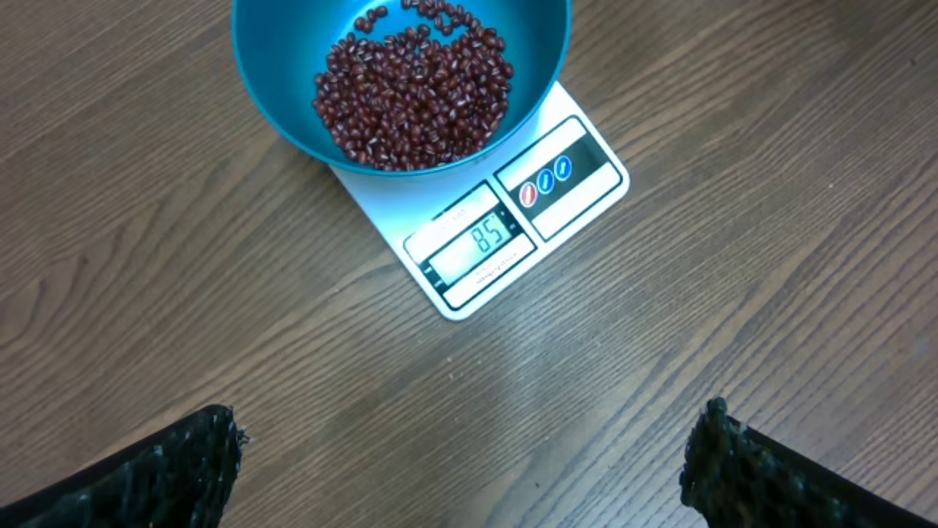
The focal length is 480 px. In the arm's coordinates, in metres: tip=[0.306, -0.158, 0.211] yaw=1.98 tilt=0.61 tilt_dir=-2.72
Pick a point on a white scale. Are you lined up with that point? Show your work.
White scale: pixel (474, 220)
Where the gripper would land if it went straight down: (471, 368)
Gap right in the image ≈ 0.001 m
Gap up in the image ≈ 0.093 m
Image right, in the arm's axes = (cos(yaw), sin(yaw)) = (cos(1.98), sin(1.98)) = (-0.398, 0.917)
Image up, in the arm's axes = (-sin(yaw), cos(yaw)) = (-0.917, -0.398)
Move = gap right × image right + gap up × image up = 0.001 × (-0.398, 0.917) + 0.093 × (-0.917, -0.398) = (-0.086, -0.036) m
New position = tip + move = (0.306, -0.158) + (-0.086, -0.036) = (0.220, -0.194) m
Length of the move = √((-0.086)² + (-0.036)²) = 0.093 m
Lined up (within 0.02 m)? 0.093 ≥ 0.02, so no
